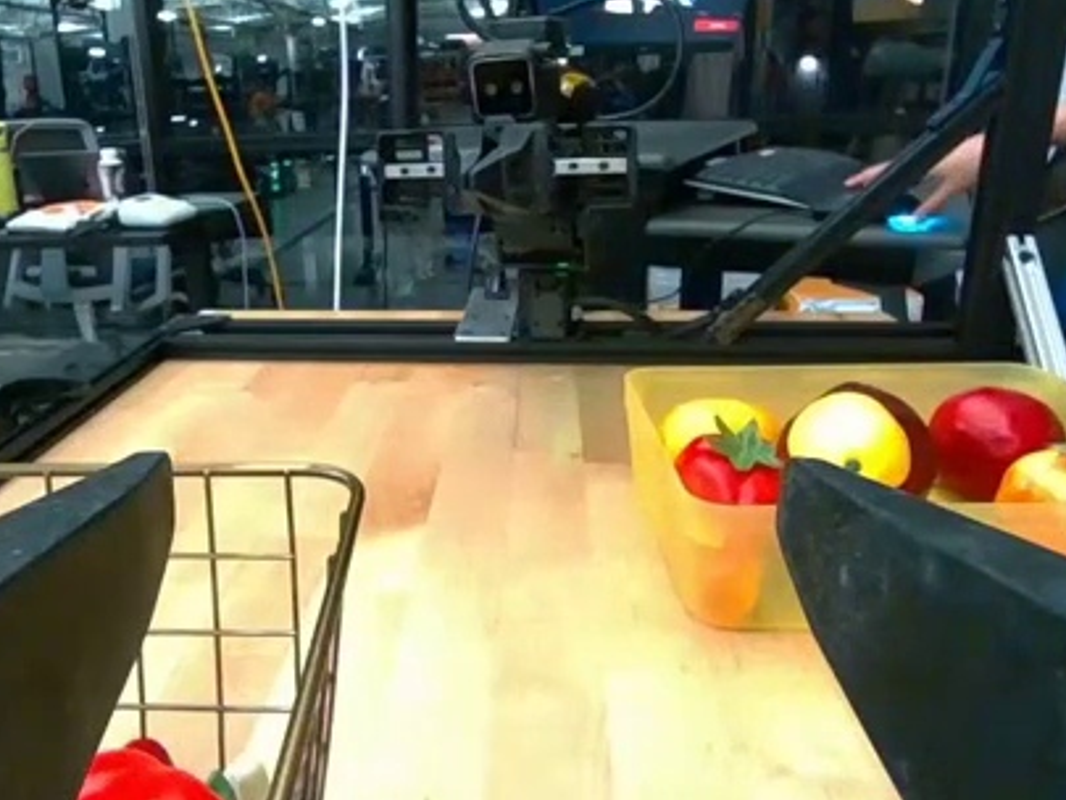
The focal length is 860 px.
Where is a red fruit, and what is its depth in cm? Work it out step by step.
Pixel: (993, 425)
Opposite edges: (941, 471), (1033, 398)
Size in pixels = √((1033 − 941)² + (471 − 398)²) = 117 px
Actual size ≈ 5.4 cm
Depth = focal length × actual size ÷ size in pixels = 860 × 5.4 ÷ 117 = 39.7 cm
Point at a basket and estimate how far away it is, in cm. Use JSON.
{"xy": [232, 727], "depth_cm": 34.7}
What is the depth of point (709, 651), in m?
0.376
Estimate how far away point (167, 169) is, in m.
3.278
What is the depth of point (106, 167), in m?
2.192
